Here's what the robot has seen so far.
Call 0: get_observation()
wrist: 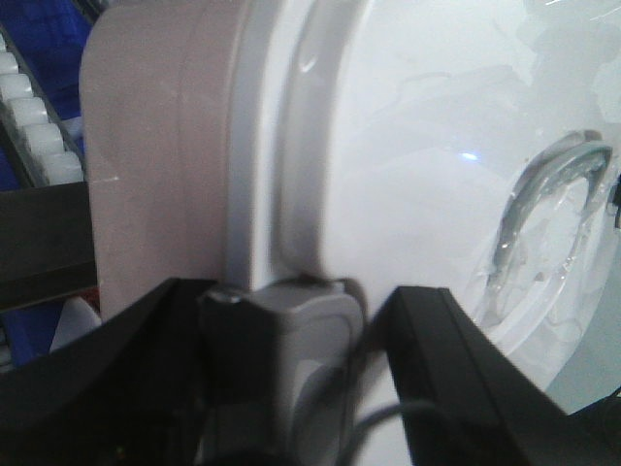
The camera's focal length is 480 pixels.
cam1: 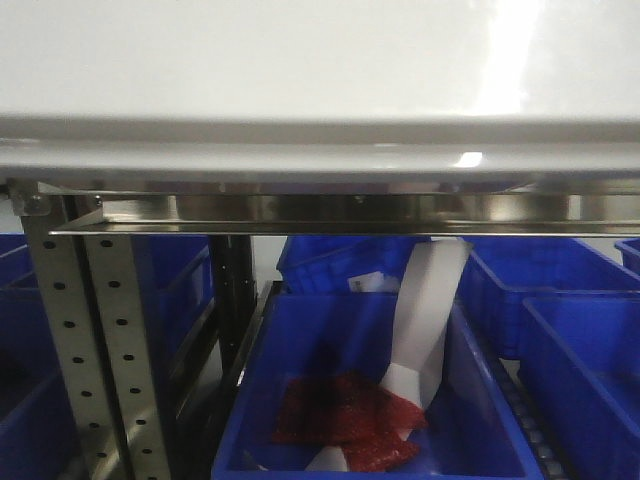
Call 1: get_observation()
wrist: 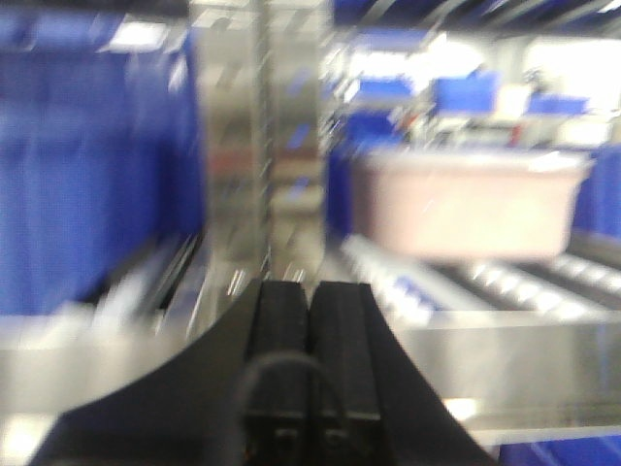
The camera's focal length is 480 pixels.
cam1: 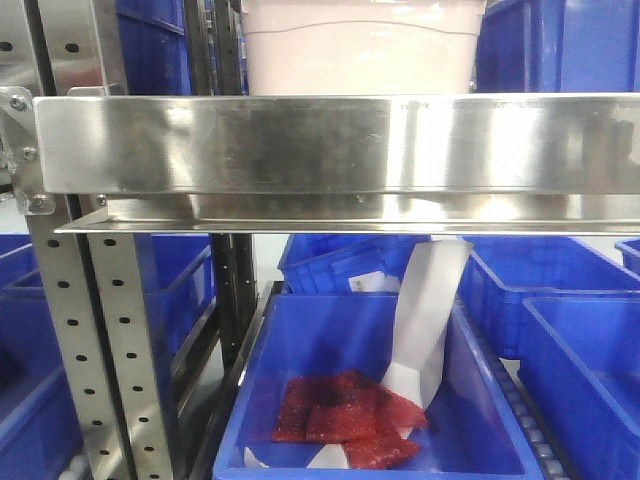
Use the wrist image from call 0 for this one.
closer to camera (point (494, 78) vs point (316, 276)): point (316, 276)
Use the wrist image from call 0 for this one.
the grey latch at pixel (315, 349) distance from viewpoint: 9.4 cm
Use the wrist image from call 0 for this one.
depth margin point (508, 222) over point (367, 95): 6.3 cm
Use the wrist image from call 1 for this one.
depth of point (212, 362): 7.7 cm
